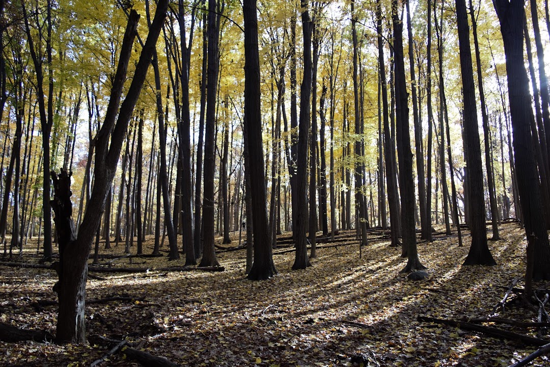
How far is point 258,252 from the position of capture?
8.07 meters

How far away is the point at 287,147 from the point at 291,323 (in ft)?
33.2

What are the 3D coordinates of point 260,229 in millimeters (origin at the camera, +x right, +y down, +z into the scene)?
(-360, 1143, 7949)

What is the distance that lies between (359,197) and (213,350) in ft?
32.9

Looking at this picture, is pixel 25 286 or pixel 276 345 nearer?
pixel 276 345

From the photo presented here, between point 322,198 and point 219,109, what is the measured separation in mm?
8055

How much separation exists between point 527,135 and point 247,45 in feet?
20.3

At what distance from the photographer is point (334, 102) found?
1820 centimetres

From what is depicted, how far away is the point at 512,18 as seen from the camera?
237 inches

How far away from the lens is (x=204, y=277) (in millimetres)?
8609

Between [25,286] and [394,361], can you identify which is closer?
[394,361]

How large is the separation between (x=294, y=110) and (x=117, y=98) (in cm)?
1036

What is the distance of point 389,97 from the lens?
18156 millimetres

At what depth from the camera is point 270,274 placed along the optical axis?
812 centimetres

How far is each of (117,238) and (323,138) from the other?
1504 cm

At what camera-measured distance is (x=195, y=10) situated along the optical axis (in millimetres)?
11602

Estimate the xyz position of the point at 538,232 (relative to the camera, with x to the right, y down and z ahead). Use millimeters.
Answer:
(4874, 901, 5941)

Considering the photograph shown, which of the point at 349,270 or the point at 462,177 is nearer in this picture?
the point at 349,270

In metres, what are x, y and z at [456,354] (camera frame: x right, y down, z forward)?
(1.95, 1.84, 3.45)

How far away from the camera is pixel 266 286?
7277 millimetres

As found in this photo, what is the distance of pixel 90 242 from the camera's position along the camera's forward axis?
363cm

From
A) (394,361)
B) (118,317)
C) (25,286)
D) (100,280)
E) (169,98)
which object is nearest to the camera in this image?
(394,361)

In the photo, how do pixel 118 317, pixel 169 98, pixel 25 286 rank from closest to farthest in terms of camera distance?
pixel 118 317 < pixel 25 286 < pixel 169 98
